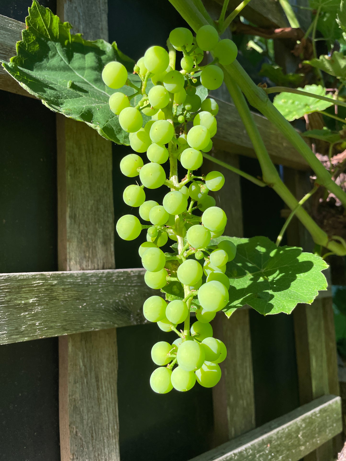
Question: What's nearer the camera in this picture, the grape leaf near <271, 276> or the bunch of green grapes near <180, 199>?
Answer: The bunch of green grapes.

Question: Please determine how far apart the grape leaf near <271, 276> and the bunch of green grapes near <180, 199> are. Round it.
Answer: About 5 in.

